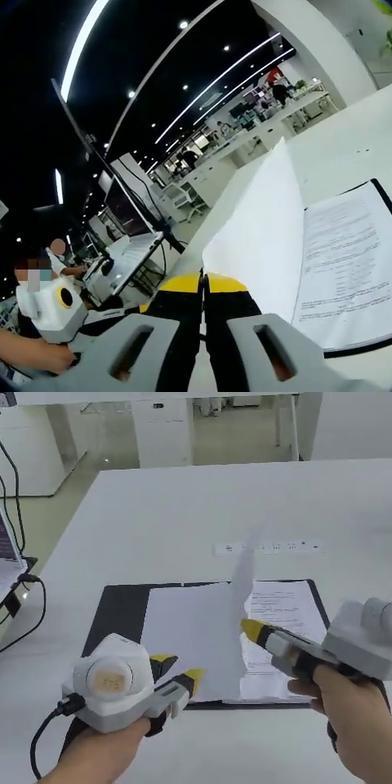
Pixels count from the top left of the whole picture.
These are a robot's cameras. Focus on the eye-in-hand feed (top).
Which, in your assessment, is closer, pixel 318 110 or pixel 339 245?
pixel 339 245

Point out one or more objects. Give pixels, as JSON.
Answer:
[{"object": "printed page", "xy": [353, 270]}, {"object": "sheet", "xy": [259, 221]}]

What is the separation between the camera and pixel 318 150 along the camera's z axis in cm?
51.7

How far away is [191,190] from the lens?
3.334 meters

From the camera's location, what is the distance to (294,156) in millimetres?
647

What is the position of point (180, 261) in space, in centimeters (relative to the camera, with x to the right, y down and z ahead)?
(-6.0, 24.2, 60.2)

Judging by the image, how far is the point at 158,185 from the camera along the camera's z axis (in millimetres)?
4006

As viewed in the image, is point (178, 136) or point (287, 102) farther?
point (178, 136)

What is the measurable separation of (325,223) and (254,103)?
5140 millimetres

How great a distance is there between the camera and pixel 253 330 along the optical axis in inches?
2.05

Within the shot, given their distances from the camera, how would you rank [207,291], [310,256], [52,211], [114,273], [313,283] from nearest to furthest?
[207,291]
[313,283]
[310,256]
[114,273]
[52,211]

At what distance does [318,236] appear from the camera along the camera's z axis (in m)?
0.247

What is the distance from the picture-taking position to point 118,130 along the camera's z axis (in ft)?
11.162

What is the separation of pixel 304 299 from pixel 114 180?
58.5 cm

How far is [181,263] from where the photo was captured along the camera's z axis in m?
0.581

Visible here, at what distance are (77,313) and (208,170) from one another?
8.802ft

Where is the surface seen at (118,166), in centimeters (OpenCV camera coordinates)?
(-216.6, -84.2, 445.2)

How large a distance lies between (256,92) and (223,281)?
539.6cm
